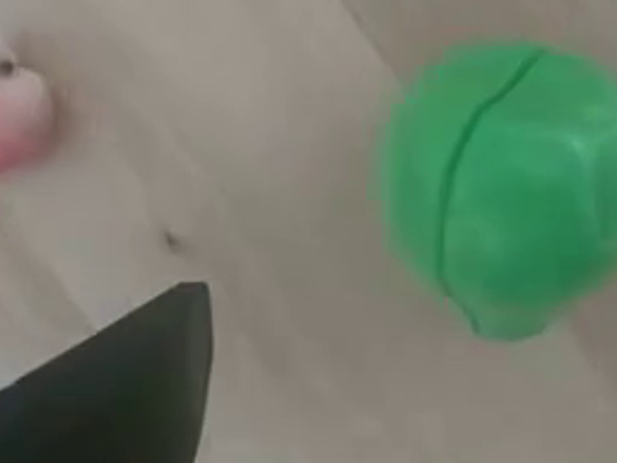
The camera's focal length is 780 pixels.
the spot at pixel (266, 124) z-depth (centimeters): 18
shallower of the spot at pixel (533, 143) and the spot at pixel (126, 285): spot at pixel (533, 143)
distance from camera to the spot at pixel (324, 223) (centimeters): 18
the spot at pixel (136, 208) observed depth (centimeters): 19
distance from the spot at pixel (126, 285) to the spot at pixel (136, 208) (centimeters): 2
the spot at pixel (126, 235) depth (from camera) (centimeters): 19
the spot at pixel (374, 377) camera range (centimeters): 19
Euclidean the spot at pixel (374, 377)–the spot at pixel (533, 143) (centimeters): 8
